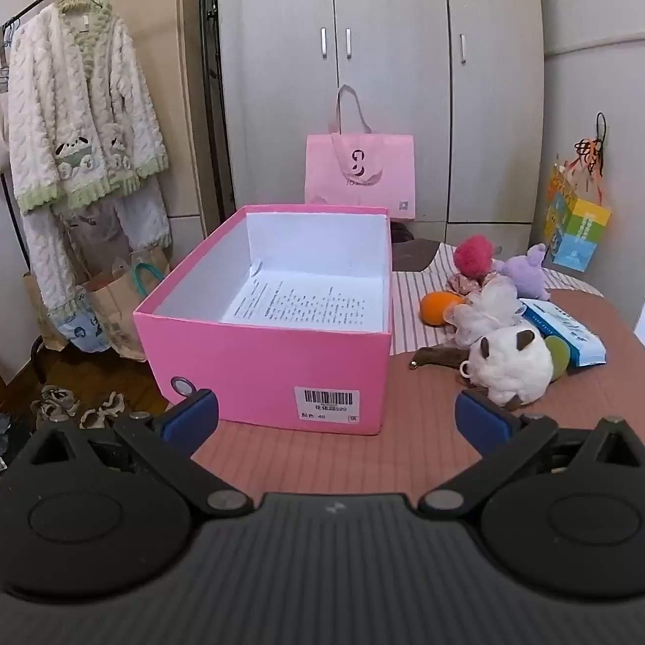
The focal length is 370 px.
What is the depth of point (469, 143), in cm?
105.9
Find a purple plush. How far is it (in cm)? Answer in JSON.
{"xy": [523, 269], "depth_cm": 43.2}
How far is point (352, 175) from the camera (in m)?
1.008
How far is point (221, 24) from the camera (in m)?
0.849
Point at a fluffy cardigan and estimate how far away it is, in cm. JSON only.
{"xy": [85, 133], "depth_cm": 77.0}
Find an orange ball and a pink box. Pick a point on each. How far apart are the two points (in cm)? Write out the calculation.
Orange ball: at (434, 303), depth: about 42.1 cm
Pink box: at (275, 316), depth: about 46.0 cm
Gap in the image plane: about 19.1 cm
Depth gap = 46.0 - 42.1 = 3.9 cm
Distance = sqrt(gap in the image plane^2 + depth gap^2) = sqrt(19.1^2 + 3.9^2) = 19.5 cm
